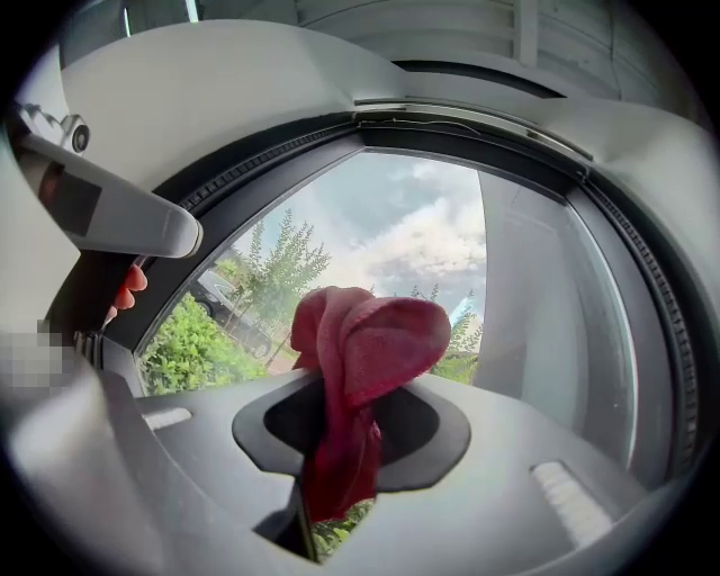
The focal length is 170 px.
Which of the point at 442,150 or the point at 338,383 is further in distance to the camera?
the point at 442,150

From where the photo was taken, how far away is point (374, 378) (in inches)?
2.94

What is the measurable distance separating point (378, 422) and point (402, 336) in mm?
55

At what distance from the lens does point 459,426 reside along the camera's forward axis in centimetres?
4.4

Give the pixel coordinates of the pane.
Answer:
(394, 242)

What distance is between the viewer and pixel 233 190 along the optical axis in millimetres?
204

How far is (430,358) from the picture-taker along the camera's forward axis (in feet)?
0.242

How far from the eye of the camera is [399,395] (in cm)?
7.2

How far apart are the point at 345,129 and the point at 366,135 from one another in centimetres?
8.6

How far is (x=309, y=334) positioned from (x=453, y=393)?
0.301ft

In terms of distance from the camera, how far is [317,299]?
114 millimetres

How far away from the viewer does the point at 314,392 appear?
7.6 cm

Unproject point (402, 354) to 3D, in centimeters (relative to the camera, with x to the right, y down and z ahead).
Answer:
(2.0, 3.4, 7.7)

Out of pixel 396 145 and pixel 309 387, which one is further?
pixel 396 145

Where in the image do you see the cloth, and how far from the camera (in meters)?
(358, 361), 0.080 meters

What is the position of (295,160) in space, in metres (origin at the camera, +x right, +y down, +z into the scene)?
(-0.127, -0.245, 0.279)

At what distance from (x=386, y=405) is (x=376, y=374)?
0.023 metres

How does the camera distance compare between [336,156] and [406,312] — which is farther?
[336,156]

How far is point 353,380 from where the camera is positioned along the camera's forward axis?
0.078 m
